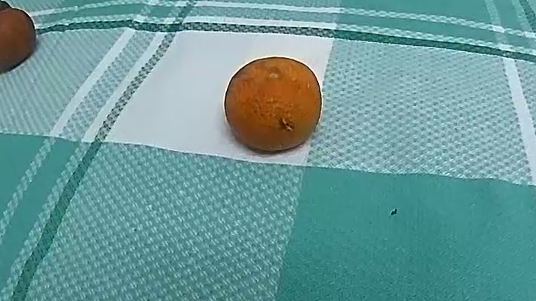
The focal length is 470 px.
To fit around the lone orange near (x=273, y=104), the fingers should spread 3.2 centimetres.
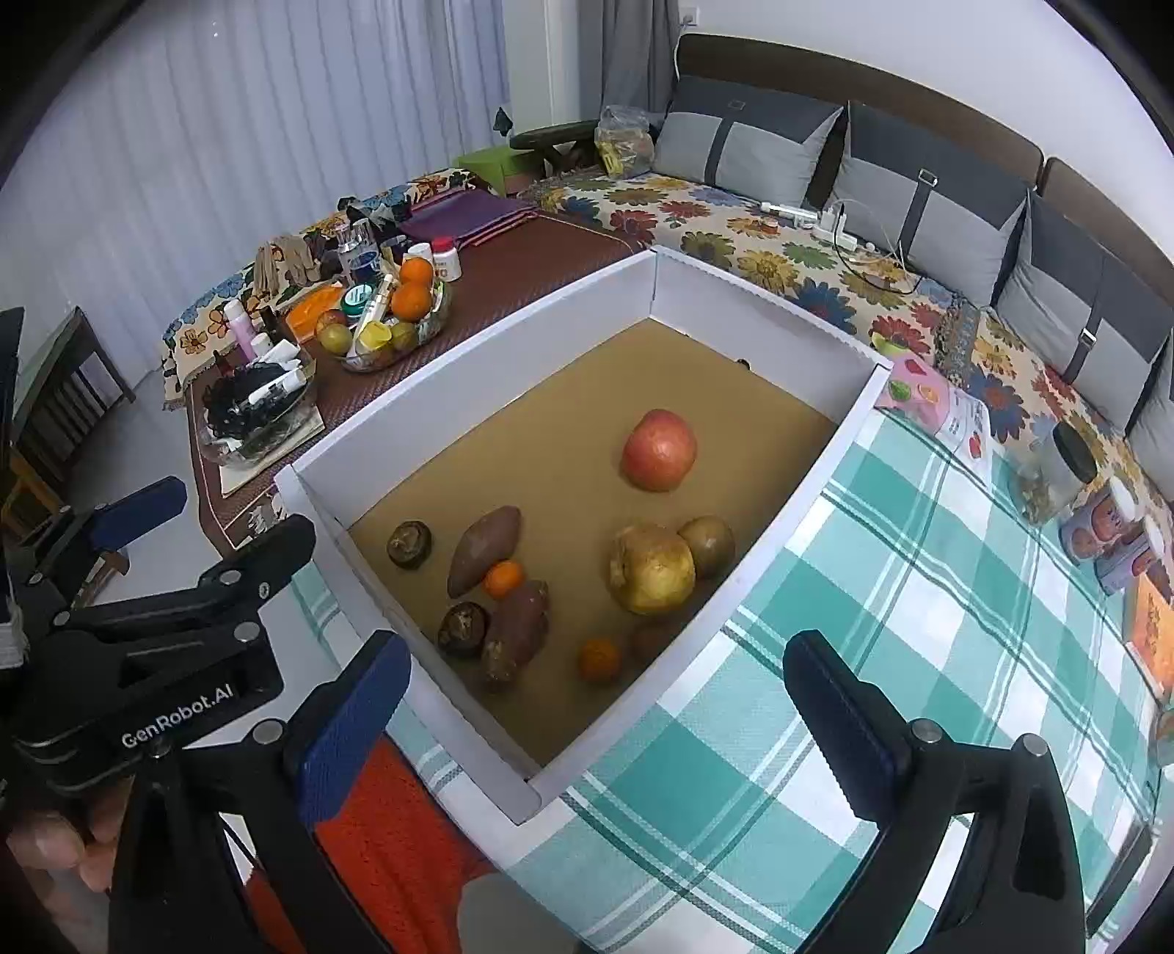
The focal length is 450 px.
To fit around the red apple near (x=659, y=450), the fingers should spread 5.9 centimetres.
